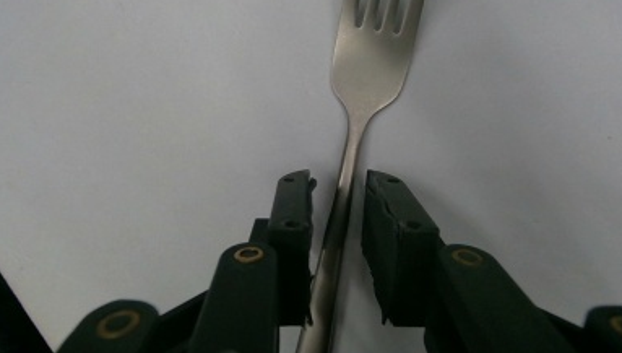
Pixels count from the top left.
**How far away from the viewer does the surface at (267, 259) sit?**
0.066 metres

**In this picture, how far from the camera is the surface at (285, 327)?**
0.101 metres

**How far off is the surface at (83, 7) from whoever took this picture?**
0.120 metres

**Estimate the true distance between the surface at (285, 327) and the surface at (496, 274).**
0.062 metres

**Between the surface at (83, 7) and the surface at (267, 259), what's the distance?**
0.117 metres

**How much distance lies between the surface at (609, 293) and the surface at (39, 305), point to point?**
0.189 metres

